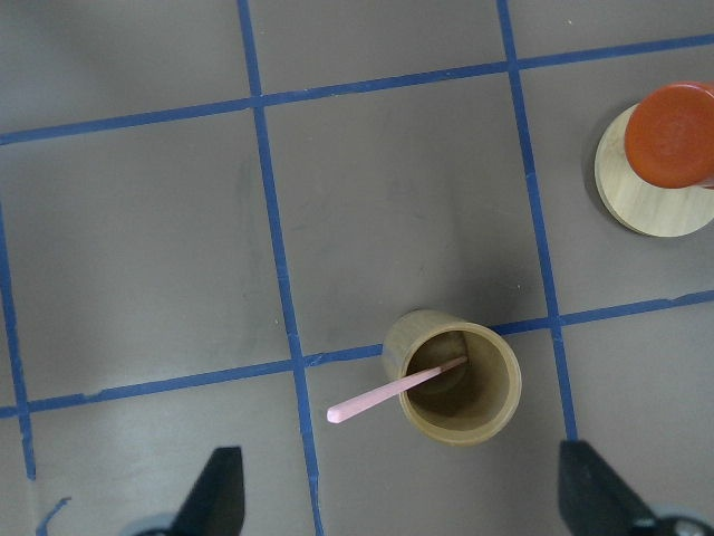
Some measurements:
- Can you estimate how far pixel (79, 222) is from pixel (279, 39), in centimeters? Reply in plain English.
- Looks like 24 centimetres.
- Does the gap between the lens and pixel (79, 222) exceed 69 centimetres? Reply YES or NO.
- NO
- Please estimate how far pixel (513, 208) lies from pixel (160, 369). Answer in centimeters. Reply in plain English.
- It's about 35 centimetres.
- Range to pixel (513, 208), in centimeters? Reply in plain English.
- Maybe 48 centimetres.
